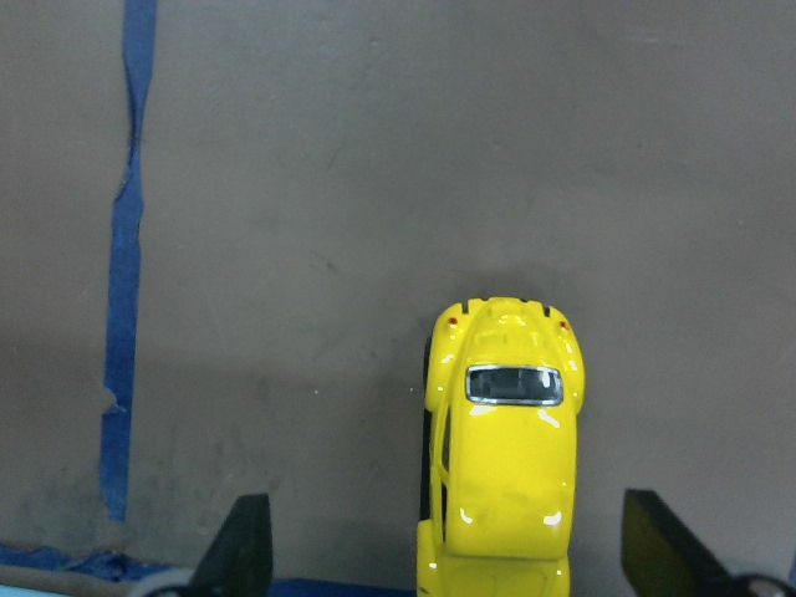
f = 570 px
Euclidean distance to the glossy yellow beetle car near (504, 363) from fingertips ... 4.4 centimetres.
